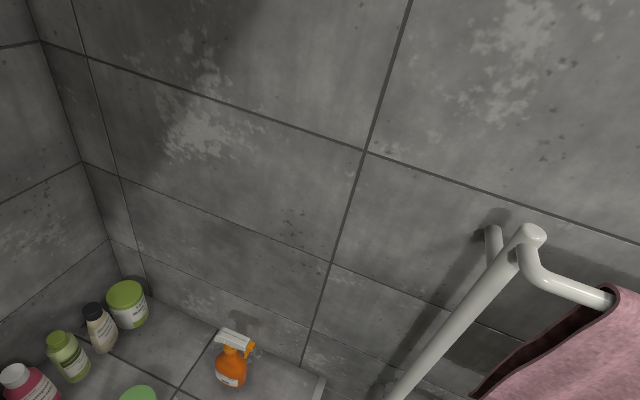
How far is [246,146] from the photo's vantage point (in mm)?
540

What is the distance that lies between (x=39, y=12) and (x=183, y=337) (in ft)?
2.640

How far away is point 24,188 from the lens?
0.630 meters

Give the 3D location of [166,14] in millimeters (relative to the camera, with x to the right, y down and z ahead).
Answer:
(-216, -261, 457)

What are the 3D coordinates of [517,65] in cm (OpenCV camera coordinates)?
(21.2, -14.4, 34.8)

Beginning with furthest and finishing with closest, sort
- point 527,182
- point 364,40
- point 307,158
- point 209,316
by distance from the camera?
point 209,316, point 307,158, point 527,182, point 364,40

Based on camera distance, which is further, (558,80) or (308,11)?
(308,11)

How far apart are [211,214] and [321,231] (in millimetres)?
245

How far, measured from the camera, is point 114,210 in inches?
31.30

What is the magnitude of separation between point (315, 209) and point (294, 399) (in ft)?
1.927

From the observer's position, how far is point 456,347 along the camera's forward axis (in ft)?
2.096

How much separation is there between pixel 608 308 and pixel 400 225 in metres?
0.265

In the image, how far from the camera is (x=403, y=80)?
0.397m

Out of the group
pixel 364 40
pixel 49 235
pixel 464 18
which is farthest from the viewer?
pixel 49 235

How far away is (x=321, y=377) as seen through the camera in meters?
0.905

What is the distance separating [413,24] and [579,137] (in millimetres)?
226

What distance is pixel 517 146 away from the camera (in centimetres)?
39.4

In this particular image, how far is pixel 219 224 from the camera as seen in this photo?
682mm

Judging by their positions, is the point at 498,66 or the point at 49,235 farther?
the point at 49,235

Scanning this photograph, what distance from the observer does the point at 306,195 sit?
0.554 metres

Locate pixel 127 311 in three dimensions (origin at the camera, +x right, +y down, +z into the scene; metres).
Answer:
(-0.510, 0.296, 0.862)

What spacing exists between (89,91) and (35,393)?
2.081 feet

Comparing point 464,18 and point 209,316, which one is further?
point 209,316
